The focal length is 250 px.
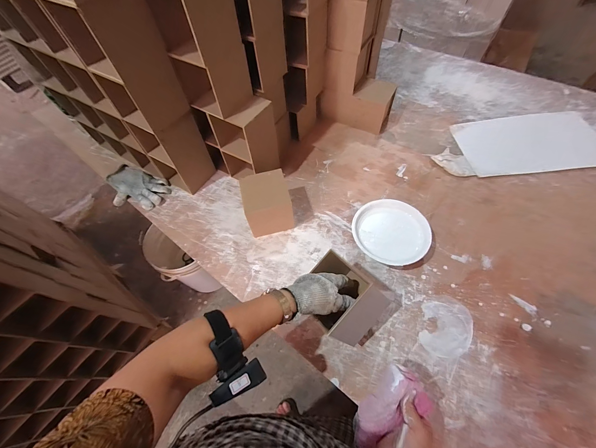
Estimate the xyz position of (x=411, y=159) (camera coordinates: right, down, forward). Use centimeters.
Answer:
(34.3, -19.5, 76.3)

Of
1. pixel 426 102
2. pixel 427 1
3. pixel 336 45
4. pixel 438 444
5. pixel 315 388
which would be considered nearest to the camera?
pixel 438 444

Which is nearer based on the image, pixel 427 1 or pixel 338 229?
pixel 338 229

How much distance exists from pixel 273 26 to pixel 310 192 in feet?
1.27

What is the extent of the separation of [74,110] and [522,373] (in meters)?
1.28

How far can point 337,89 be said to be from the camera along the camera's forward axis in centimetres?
77.5

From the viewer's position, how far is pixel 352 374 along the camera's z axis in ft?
1.58

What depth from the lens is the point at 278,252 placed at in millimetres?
622

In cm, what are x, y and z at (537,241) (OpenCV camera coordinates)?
(56.5, 4.1, 59.3)

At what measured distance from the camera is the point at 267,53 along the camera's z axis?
567mm

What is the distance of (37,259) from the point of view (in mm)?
801

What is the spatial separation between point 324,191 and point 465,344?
0.47 meters

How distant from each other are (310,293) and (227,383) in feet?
0.52

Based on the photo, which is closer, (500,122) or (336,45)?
(336,45)

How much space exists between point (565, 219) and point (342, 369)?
26.08 inches

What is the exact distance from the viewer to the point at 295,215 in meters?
0.69

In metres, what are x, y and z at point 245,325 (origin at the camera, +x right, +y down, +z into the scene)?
(-0.069, 0.135, 0.336)

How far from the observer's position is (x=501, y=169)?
0.72 meters

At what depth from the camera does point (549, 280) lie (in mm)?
554

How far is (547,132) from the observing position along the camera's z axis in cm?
77.0

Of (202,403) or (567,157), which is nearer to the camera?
(567,157)

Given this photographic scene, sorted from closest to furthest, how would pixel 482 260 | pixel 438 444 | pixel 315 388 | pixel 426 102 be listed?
pixel 438 444 < pixel 482 260 < pixel 426 102 < pixel 315 388

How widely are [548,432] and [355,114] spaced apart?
835 mm
